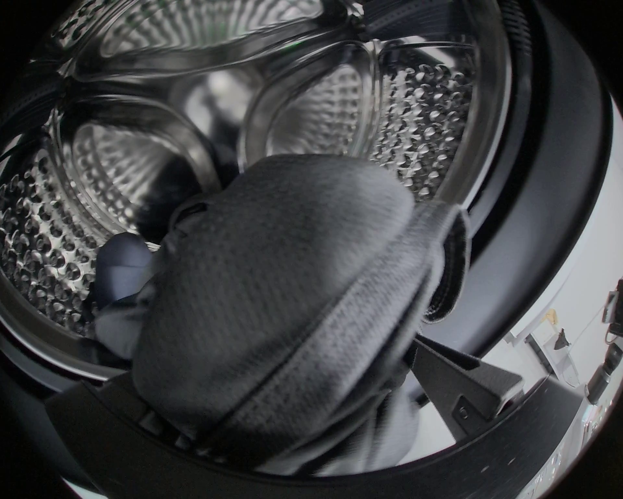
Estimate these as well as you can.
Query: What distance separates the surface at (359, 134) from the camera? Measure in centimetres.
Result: 27.8 centimetres
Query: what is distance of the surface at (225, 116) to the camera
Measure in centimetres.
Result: 15.0 centimetres
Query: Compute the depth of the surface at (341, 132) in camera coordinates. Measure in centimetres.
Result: 27.0 centimetres
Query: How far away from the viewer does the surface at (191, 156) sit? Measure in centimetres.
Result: 16.1 centimetres
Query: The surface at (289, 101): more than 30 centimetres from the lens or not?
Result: No
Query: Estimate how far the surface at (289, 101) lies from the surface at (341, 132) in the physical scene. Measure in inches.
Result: 5.1 inches
